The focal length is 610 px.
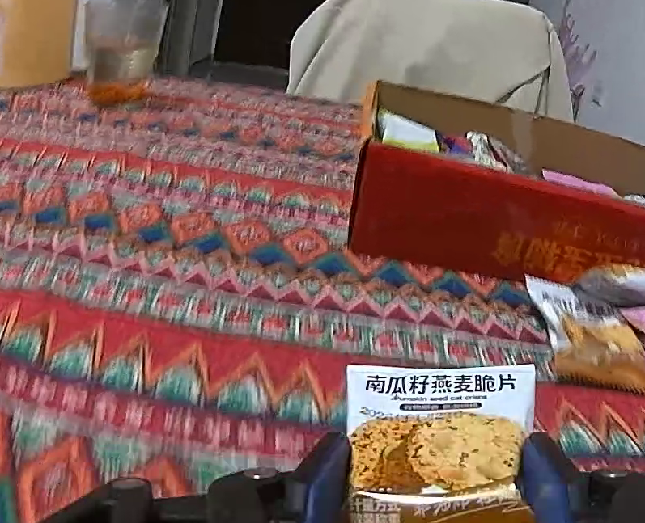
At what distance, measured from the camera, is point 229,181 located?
42.4 centimetres

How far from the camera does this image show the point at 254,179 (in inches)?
17.08

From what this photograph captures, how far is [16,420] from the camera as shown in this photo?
195 mm

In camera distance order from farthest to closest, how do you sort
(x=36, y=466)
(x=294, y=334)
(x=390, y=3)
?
1. (x=390, y=3)
2. (x=294, y=334)
3. (x=36, y=466)

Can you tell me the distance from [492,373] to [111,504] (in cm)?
10.2

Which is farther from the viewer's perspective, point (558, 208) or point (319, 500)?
point (558, 208)

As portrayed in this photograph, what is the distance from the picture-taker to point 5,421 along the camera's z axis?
0.635 feet

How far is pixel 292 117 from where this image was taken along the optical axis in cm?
61.0

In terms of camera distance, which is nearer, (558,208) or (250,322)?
(250,322)

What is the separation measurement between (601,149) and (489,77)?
2.318ft

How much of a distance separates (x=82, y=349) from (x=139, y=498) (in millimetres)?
160

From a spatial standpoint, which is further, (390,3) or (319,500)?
(390,3)

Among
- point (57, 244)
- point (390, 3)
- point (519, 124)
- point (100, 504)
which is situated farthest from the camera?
point (390, 3)

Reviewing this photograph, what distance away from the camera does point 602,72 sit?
1.794 metres

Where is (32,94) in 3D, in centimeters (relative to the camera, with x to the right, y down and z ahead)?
(-31.0, -17.5, 56.8)

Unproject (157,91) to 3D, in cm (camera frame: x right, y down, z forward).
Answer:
(-18.6, -18.5, 63.1)

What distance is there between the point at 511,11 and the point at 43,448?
1236 millimetres

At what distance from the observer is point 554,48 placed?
1.154 metres

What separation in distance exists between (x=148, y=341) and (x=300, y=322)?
71mm

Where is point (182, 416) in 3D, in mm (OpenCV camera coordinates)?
(-53, 55, 213)

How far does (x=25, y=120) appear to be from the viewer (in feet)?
1.603

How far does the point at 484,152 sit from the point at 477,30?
2.803 ft

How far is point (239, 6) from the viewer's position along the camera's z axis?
4345mm
